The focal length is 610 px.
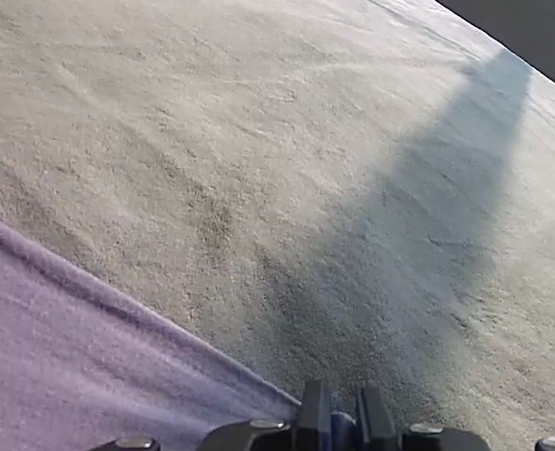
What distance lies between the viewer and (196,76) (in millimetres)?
298

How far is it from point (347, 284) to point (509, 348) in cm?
7.5

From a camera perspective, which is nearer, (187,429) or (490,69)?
(187,429)

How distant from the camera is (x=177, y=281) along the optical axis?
0.174 m

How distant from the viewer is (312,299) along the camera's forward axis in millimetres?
196

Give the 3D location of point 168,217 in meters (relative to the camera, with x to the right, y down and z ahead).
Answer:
(-0.035, -0.003, 0.195)

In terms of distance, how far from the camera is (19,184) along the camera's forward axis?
173mm

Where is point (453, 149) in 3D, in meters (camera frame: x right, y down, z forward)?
(0.118, -0.051, 0.399)

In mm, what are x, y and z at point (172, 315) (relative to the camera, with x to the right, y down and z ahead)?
(-28, 24, 162)

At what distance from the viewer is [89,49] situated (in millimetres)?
269

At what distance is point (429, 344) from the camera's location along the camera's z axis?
0.674 ft

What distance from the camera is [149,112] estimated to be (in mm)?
247

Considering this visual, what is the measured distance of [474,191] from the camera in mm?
350

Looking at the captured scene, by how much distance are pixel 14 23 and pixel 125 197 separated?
5.11 inches

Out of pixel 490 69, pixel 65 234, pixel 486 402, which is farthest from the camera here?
pixel 490 69

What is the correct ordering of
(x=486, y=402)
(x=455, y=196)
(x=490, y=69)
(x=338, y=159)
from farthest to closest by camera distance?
(x=490, y=69) > (x=455, y=196) > (x=338, y=159) > (x=486, y=402)

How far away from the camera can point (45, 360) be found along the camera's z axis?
0.429 feet

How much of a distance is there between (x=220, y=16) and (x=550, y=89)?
769 millimetres

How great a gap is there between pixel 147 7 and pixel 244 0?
0.134m

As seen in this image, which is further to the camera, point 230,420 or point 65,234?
point 65,234

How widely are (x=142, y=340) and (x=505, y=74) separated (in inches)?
29.51

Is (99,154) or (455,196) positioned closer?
(99,154)

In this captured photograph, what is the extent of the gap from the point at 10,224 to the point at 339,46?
36.0 centimetres
